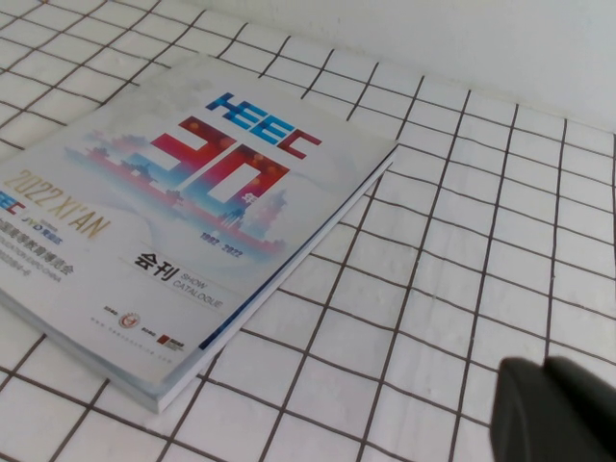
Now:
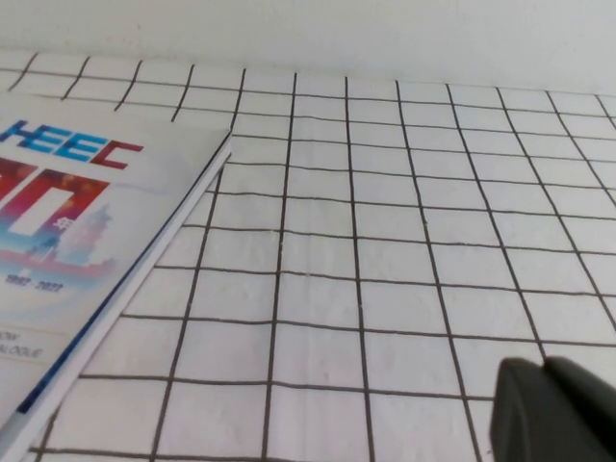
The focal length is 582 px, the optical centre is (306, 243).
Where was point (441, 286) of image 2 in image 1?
[550, 341]
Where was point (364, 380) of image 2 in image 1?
[459, 404]
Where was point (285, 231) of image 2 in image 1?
[423, 250]
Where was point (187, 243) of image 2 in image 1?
[339, 239]
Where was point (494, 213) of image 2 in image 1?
out of view
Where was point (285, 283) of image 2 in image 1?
[413, 299]
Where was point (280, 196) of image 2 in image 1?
[426, 215]
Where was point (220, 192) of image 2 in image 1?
[376, 197]
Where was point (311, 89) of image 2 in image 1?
[480, 111]
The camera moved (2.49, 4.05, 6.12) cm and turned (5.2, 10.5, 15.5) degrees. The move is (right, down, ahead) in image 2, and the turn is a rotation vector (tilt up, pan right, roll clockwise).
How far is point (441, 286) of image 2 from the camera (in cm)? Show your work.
In image 1: (550, 341)
Lens distortion: small
Without the rotation = (550, 341) rotated by (-5.2, -10.5, -15.5) degrees = (459, 336)
Parallax in y = 336 − 286 = 50 px
Pixels from centre = 336 − 243 = 93 px
Depth = (focal length × move down − pixels from centre × move ahead) ÷ parallax = (582 × 4.05 − 93 × 6.12) ÷ 50 = (2357.1 − 569.16) ÷ 50 = 1787.94 ÷ 50 = 35.8 cm
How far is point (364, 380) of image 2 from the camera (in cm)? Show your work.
In image 1: (459, 404)
Lens distortion: small
Without the rotation = (459, 404) rotated by (-5.2, -10.5, -15.5) degrees = (396, 422)
Parallax in y = 422 − 380 = 42 px
Pixels from centre = 422 − 243 = 179 px
Depth = (focal length × move down − pixels from centre × move ahead) ÷ parallax = (582 × 4.05 − 179 × 6.12) ÷ 42 = (2357.1 − 1095.48) ÷ 42 = 1261.62 ÷ 42 = 30.0 cm
